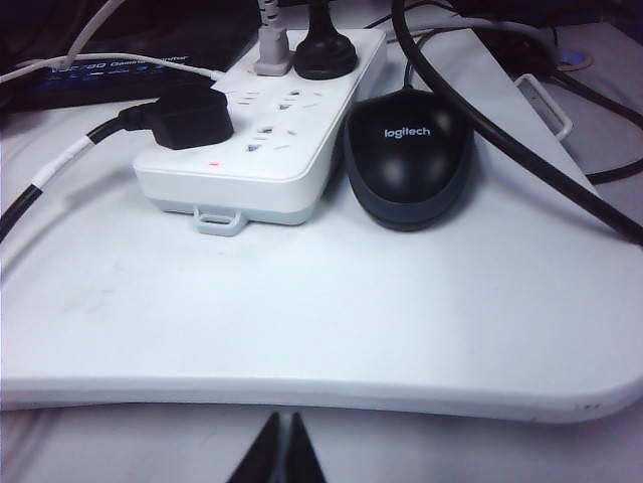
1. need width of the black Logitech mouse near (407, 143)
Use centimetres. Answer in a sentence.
A grasp on the black Logitech mouse near (407, 143) requires a jaw opening of about 5.9 centimetres.
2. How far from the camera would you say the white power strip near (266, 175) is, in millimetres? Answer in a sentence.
The white power strip near (266, 175) appears at a camera distance of 203 millimetres.
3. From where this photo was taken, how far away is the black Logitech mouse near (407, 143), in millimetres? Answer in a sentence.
Seen from the camera, the black Logitech mouse near (407, 143) lies at a depth of 201 millimetres.
